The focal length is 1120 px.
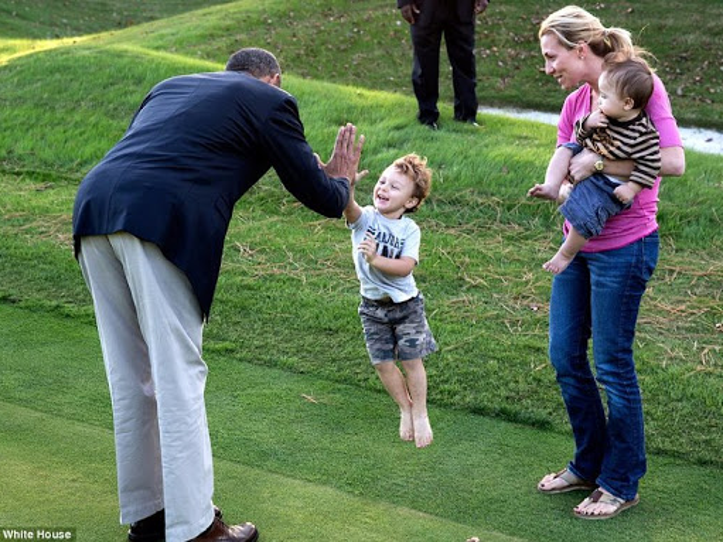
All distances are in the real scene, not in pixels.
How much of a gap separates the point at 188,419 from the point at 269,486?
2.65 ft

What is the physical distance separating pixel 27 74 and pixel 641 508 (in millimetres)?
8774

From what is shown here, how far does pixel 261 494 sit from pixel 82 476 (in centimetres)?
77

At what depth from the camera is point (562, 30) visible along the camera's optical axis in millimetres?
4249

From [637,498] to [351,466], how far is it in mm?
1226

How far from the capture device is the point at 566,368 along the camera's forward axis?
4.65 meters

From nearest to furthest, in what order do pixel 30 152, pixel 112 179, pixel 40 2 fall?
pixel 112 179 → pixel 30 152 → pixel 40 2

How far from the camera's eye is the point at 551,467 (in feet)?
16.5

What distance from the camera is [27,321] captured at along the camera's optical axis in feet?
21.8

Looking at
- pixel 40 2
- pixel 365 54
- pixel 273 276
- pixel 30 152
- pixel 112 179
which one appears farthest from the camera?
pixel 40 2

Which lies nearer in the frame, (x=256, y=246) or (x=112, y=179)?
(x=112, y=179)

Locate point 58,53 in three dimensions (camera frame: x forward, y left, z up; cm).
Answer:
(1214, 329, 237)

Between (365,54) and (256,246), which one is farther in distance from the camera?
(365,54)

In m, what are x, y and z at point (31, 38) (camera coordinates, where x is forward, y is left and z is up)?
(19.39, 5.73, 4.04)

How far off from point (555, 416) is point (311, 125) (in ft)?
16.5

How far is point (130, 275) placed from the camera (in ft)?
12.9

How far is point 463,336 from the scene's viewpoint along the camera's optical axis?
6.46 metres

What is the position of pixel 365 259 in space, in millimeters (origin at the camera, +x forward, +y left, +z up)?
(4333, -16, 44)

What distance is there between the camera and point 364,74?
570 inches

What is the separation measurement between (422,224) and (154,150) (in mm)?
4563

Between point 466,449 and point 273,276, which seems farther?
point 273,276

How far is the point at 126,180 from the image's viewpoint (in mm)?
3896

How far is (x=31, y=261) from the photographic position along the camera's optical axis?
25.0 feet
